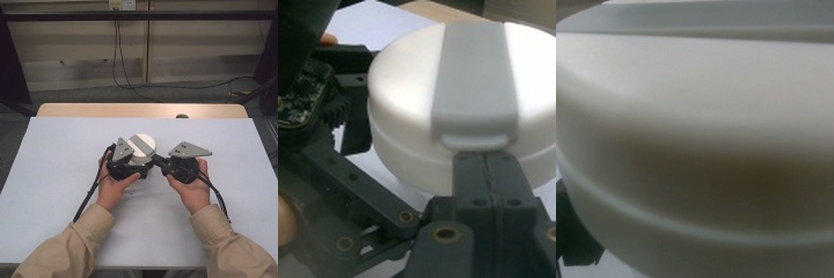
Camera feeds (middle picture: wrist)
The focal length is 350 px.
In this picture, how far from the camera is the grey strip near x=475, y=75? [millimetres] Just the number.
Answer: 106
What's the length of the vector from the grey strip near x=475, y=75 to the surface at x=285, y=62? [millimetres] Just the number.
Answer: 56
Give the depth of the surface at x=332, y=184 relative to the camera. [millimetres] Just the number.
Answer: 115
How far back from the lens is the surface at x=294, y=150? [millimetres] Just the number.
Answer: 121
Depth check: is the surface at x=407, y=28 in front of the surface at x=296, y=3 from the camera's point of view? Return a boolean.
Answer: false
How far are the surface at x=296, y=3 and the surface at x=293, y=41 from each other? [millimetres] Just the number.
Answer: 10
